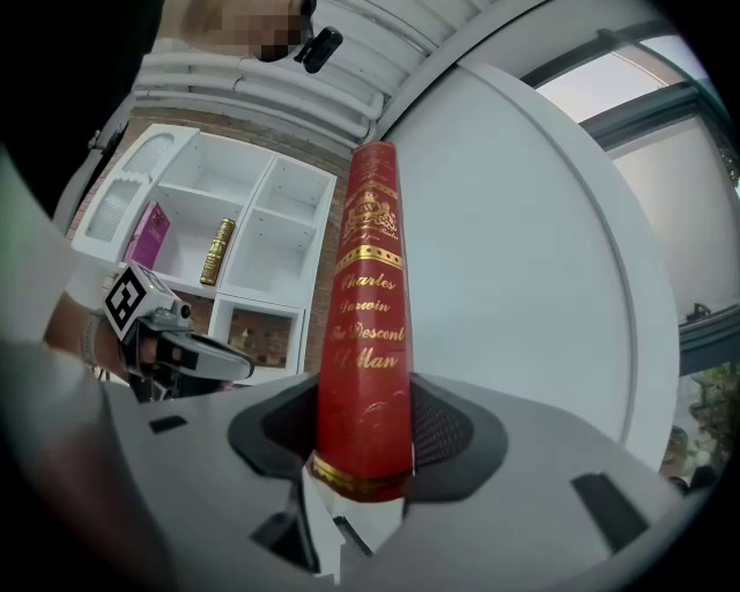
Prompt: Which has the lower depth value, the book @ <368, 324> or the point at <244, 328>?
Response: book @ <368, 324>

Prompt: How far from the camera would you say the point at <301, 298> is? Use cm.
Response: 58.3

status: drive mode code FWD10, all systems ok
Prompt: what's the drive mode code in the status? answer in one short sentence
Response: the drive mode code is FWD10.

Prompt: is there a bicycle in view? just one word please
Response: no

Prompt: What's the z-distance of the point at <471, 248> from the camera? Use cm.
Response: 46.4

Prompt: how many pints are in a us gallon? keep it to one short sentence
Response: there are 8 pints in a us gallon.

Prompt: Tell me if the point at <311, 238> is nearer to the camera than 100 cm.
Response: yes

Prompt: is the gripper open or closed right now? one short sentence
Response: it's closed around the thing it's holding.

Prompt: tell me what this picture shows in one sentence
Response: a gripper is holding a red book with gold lettering in a room with white shelves, a brick wall and pipes along the ceiling.

